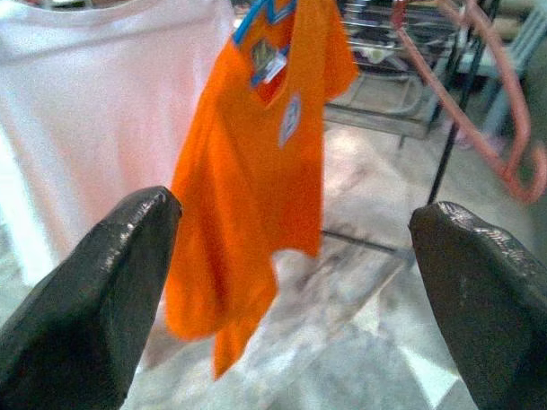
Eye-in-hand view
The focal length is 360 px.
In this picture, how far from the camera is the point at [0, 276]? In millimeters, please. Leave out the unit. 1007
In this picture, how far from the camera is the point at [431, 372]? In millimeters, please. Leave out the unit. 839
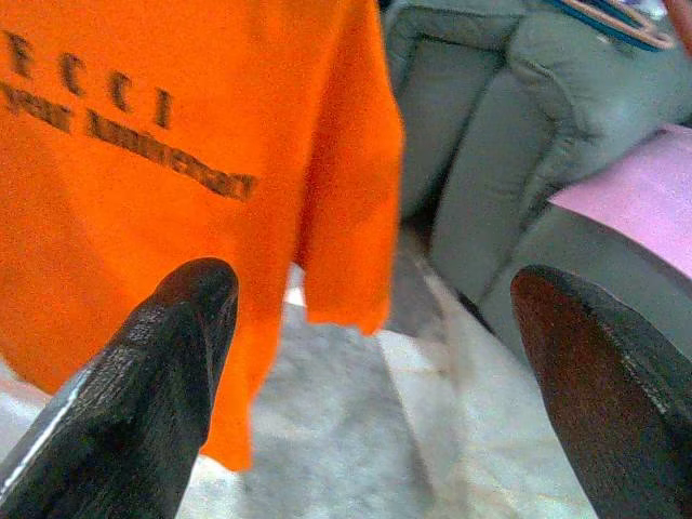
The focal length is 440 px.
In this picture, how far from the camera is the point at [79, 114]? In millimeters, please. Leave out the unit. 275
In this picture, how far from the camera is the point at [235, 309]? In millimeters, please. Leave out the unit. 102
